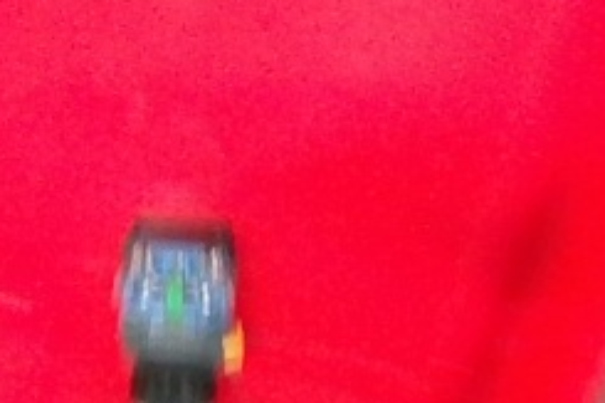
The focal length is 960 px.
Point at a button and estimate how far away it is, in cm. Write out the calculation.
Location: (176, 327)
Opposite edges: (122, 337), (240, 337)
Apparent size = 240 − 122 = 118 px
Physical size ≈ 3.6 cm
Distance = focal length × physical size / apparent size = 960 × 3.6 / 118 = 29.3 cm
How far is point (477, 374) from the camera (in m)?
0.33
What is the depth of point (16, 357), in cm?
33.0
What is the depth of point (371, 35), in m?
0.28
